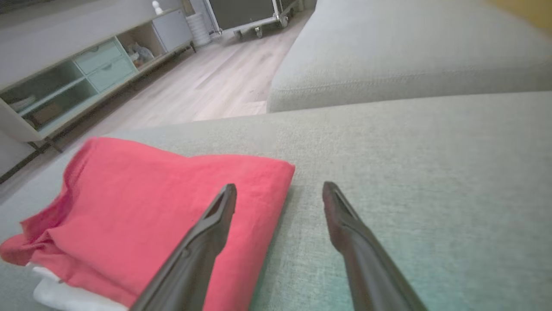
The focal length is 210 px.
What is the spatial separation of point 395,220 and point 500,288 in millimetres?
58

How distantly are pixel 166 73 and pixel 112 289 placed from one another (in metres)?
2.624

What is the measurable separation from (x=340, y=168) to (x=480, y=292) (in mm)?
113

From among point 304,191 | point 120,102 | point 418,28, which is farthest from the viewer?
point 120,102

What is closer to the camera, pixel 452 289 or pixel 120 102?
pixel 452 289

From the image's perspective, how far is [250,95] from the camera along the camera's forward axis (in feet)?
4.190

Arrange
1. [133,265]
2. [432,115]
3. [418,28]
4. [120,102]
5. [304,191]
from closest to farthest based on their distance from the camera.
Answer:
1. [133,265]
2. [304,191]
3. [432,115]
4. [418,28]
5. [120,102]

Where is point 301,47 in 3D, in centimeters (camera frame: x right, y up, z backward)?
(6.5, 32.5, -54.8)

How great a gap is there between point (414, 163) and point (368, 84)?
272 mm

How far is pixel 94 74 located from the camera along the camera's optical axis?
1.615 metres

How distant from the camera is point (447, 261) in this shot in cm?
11.3

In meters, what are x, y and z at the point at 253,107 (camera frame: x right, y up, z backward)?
(-0.127, 0.356, -1.158)

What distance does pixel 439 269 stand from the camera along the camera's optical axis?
11.1 centimetres

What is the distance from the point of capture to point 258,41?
2173 mm

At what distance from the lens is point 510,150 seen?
155 mm

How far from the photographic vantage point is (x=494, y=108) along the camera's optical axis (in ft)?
0.665

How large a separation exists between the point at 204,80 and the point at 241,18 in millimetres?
962

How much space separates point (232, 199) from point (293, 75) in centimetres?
42.3

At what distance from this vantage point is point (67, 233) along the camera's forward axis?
154mm

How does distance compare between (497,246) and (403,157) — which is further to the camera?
(403,157)

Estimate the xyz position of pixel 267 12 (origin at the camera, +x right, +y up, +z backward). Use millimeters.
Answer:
(-93, 1574, -2060)

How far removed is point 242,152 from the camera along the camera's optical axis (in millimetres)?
240
